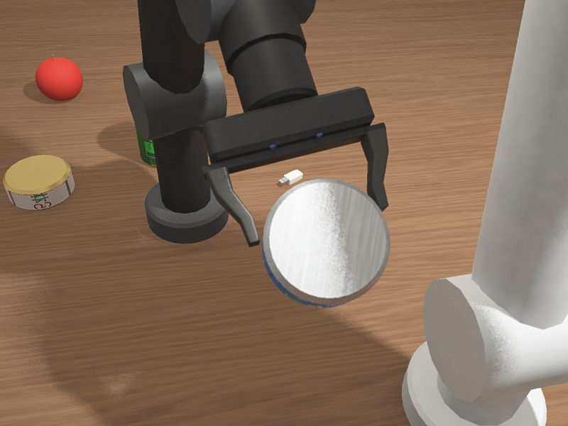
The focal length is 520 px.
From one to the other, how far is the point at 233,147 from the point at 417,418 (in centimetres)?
30.6

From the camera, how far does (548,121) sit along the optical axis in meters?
0.311

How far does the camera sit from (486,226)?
37.7 centimetres

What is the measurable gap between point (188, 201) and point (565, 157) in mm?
434

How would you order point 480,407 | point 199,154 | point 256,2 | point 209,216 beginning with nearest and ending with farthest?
point 256,2 → point 480,407 → point 199,154 → point 209,216

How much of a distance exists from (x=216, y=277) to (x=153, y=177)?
21.7 cm

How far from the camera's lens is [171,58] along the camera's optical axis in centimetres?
50.0

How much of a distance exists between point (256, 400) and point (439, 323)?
0.641ft

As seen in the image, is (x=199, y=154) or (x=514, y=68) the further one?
(x=199, y=154)

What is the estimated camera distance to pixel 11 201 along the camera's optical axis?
693 mm

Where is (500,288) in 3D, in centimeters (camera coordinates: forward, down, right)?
(37.6, 5.4, 15.6)

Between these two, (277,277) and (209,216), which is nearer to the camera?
(277,277)

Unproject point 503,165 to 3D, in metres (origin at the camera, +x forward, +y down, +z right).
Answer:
(0.348, -0.031, 0.146)

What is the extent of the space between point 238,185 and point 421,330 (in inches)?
12.81

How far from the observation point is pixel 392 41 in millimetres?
1132

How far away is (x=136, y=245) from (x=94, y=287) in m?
0.077

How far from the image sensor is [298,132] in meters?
0.359

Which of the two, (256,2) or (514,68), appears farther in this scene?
(256,2)

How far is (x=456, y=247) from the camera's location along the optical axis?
2.215 feet

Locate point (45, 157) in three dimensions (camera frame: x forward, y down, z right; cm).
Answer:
(72.3, -7.6, -33.1)

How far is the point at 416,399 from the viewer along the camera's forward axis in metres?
0.479

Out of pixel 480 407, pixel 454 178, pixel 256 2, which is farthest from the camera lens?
pixel 454 178

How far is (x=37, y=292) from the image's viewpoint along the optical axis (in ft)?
1.951
